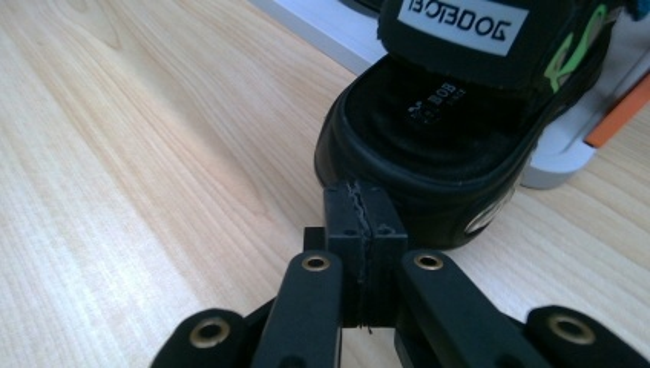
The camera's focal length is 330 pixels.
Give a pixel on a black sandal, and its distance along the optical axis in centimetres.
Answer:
x=451, y=138, 9.3 cm
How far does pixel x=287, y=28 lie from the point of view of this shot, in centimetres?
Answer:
20.7 cm
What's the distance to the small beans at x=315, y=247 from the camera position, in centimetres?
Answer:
not in the image
